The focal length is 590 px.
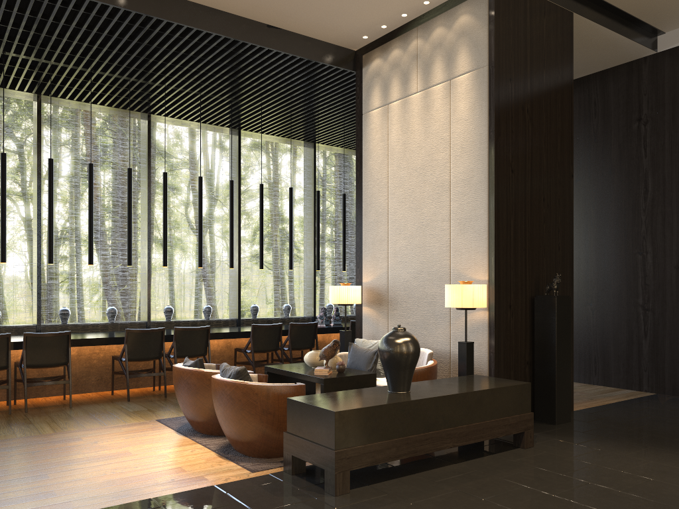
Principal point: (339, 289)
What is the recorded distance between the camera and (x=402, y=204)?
21.3 feet

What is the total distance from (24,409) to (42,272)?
49.9ft

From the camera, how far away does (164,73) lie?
287 inches

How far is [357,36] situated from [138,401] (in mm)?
4865

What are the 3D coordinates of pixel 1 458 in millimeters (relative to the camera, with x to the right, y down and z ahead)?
(-2532, 1273, 4400)

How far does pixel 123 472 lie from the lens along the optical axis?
4.08 m

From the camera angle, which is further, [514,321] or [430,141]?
[430,141]

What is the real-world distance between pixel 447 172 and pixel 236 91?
357cm

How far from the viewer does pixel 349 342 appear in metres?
6.32

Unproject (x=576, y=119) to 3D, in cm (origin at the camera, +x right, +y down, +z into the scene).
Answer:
(326, -233, 807)

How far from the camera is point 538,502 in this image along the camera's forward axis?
3490mm

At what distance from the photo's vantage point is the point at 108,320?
338 inches

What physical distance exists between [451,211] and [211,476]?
3.44m

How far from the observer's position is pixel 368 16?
20.5 ft

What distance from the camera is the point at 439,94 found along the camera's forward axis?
19.7 feet

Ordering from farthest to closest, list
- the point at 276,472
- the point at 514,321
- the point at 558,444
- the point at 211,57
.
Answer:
the point at 211,57
the point at 514,321
the point at 558,444
the point at 276,472

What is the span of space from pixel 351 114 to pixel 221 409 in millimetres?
5883

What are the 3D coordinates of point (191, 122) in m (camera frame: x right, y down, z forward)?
(-2.35, -2.64, 9.29)

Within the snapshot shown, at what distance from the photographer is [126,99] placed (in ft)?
27.1

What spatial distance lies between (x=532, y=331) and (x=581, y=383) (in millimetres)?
2807

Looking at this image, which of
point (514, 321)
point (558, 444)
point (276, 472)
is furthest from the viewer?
point (514, 321)
